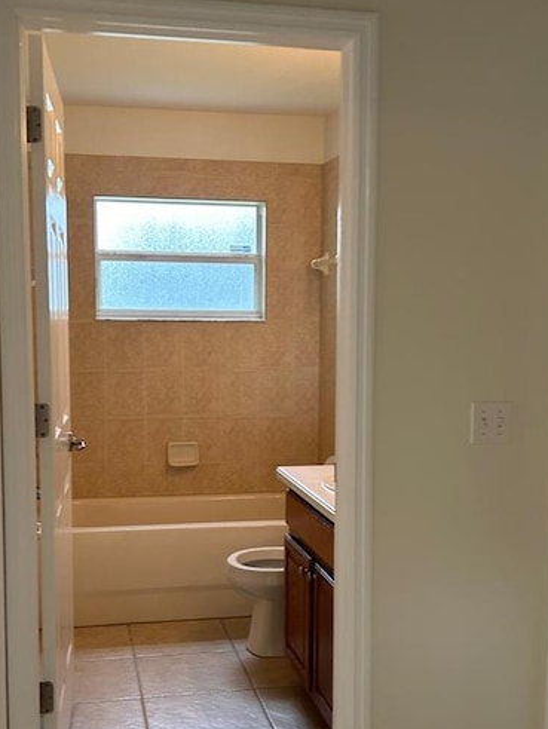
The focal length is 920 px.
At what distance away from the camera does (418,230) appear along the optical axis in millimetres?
2460

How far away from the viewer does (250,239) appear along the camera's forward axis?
5.06 metres

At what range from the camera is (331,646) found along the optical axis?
2832mm

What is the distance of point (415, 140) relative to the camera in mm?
2446

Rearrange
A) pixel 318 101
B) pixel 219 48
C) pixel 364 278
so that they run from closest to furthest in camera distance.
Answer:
pixel 364 278, pixel 219 48, pixel 318 101

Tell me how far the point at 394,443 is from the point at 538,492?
1.47 ft

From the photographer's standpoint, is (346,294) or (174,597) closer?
(346,294)

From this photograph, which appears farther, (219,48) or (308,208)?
(308,208)

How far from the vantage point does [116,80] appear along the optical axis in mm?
4329

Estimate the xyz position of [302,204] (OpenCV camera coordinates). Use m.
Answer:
(0.15, -0.87, 5.06)

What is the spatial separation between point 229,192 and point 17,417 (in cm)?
292

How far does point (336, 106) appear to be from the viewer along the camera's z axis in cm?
482

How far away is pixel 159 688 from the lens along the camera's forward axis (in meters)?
3.44

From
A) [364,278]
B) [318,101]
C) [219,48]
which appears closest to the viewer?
[364,278]

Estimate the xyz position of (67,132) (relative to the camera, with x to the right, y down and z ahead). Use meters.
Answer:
(-1.06, -1.19, 4.85)

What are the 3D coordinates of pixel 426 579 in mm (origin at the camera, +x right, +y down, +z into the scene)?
(424, 596, 2506)

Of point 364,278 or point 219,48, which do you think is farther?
point 219,48

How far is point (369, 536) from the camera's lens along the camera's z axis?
96.5 inches

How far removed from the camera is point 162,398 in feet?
16.2

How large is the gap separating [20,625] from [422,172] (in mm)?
1571

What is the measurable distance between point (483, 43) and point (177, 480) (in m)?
3.07

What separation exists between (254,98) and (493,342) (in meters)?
2.56

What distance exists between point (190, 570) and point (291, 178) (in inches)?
85.6
